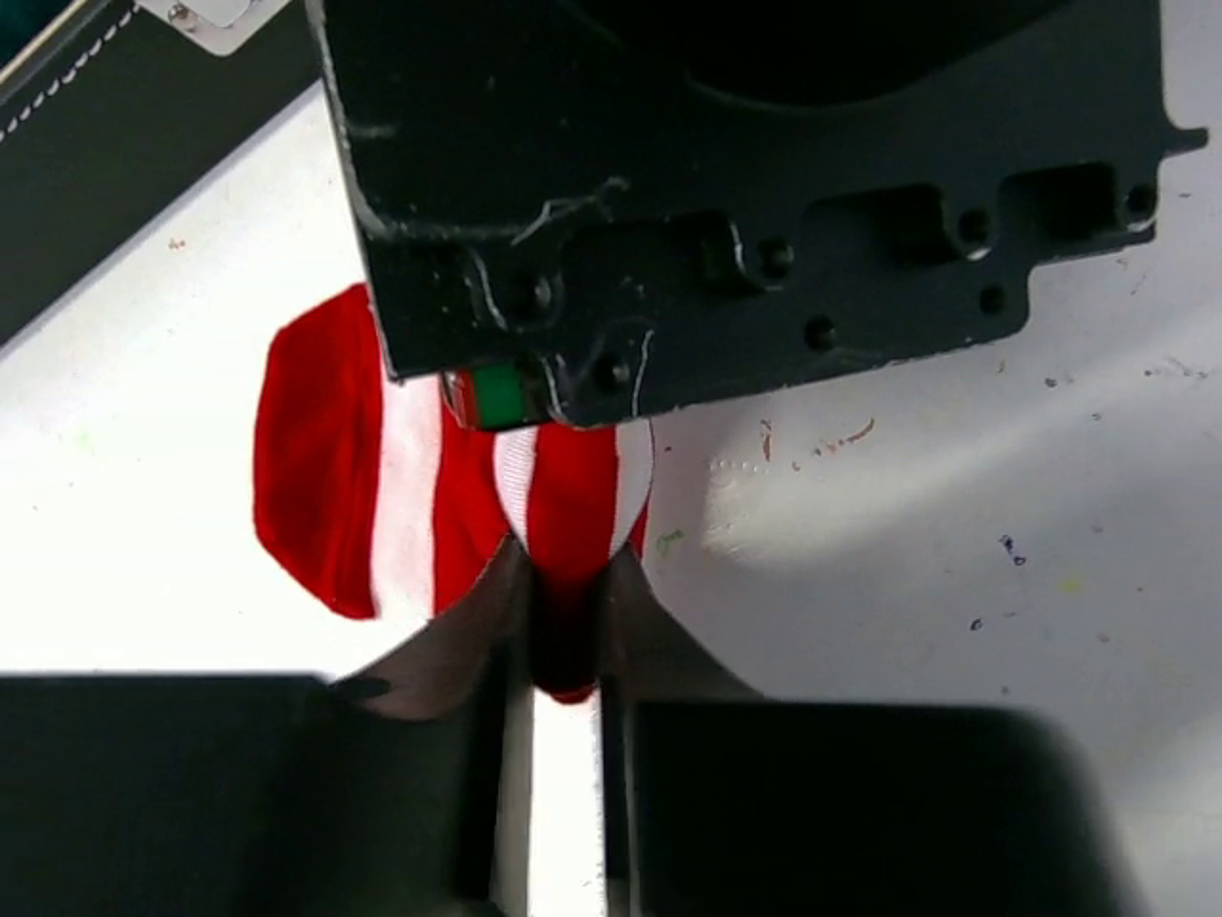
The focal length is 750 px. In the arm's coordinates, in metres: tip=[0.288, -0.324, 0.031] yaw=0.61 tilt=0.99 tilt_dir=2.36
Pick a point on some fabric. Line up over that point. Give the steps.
Fabric: pixel (388, 505)
Going straight down, the gripper lands at: (607, 549)
Error right in the picture ≈ -0.054 m
Error up in the picture ≈ 0.010 m
Picture right, in the arm's axes = (cos(yaw), sin(yaw)) = (cos(0.61), sin(0.61)) = (0.820, 0.573)
Picture up, in the arm's axes = (-sin(yaw), cos(yaw)) = (-0.573, 0.820)
Move = error right · picture right + error up · picture up = -0.054 · (0.820, 0.573) + 0.010 · (-0.573, 0.820) = (-0.050, -0.023) m
Goal = tip + move = (0.288, -0.324) + (-0.050, -0.023) = (0.238, -0.347) m
Distance to move = √((-0.050)² + (-0.023)²) = 0.055 m
Lined up before moving (within 0.02 m)? 0.055 ≥ 0.02, so no
